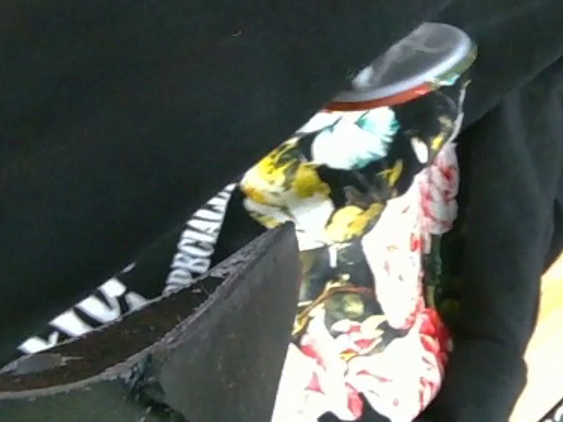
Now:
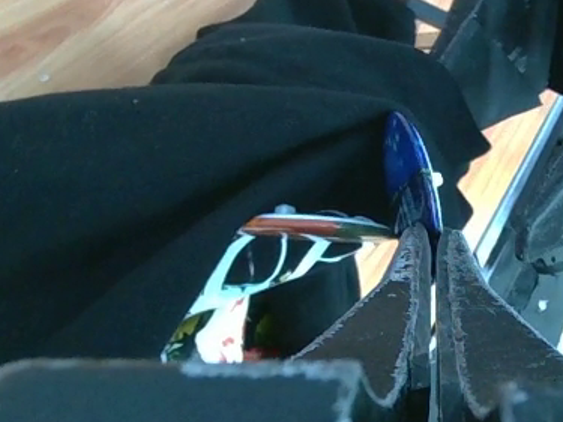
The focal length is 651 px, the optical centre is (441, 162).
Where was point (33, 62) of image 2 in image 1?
hidden
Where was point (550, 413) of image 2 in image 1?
on the gripper
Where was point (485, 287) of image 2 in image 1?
moved
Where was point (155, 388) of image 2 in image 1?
on the gripper
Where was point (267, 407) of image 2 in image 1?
on the gripper
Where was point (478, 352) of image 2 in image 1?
on the gripper
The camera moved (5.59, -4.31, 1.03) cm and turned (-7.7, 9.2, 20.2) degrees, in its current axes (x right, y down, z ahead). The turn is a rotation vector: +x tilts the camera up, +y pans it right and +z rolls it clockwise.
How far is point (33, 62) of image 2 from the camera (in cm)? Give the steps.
Same point in image 1: hidden, so can't triangulate
Depth ≈ 27.4 cm
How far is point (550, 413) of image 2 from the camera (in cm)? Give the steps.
Same point in image 1: it moves with the camera, so can't triangulate
Depth ≈ 3.2 cm
